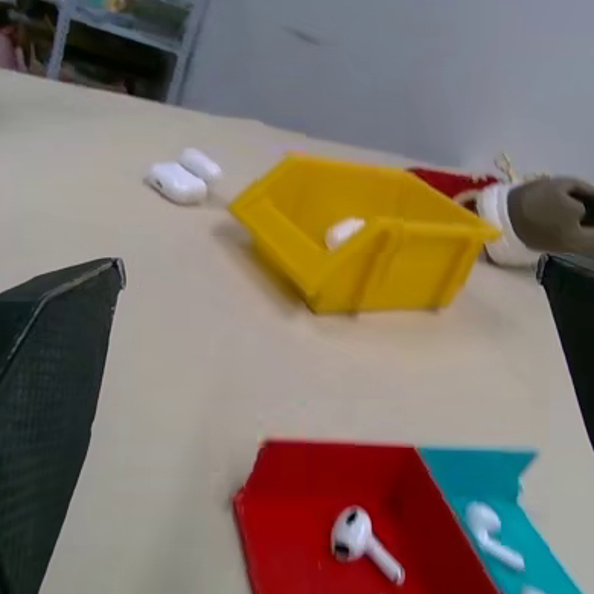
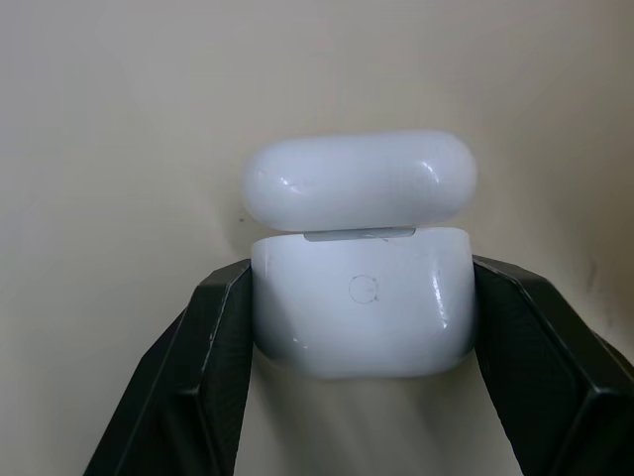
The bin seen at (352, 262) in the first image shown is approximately 19 centimeters in width.
